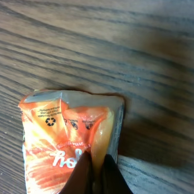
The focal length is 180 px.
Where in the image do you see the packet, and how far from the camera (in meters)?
(68, 143), 0.096 meters

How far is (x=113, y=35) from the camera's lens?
93 millimetres

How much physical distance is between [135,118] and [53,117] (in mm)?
44

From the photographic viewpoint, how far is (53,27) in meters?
0.10

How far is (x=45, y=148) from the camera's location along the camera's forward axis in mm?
101

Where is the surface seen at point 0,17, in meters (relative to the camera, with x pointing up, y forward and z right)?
(0.050, 0.113, -0.061)

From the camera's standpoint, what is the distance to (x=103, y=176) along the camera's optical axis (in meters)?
0.07

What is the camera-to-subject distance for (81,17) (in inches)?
3.79

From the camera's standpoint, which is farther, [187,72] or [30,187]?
[30,187]

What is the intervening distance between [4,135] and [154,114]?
0.11 metres

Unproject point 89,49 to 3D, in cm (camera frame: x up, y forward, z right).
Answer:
(2.6, 9.8, -0.4)

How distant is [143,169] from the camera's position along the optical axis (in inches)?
4.01

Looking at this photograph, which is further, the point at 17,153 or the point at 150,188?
the point at 17,153

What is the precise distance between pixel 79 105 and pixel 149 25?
52 millimetres

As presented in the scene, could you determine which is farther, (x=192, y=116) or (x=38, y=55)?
(x=38, y=55)

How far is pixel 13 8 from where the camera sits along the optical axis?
10.9cm

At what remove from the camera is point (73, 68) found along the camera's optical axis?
10.4 centimetres

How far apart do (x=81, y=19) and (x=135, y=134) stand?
0.225 feet
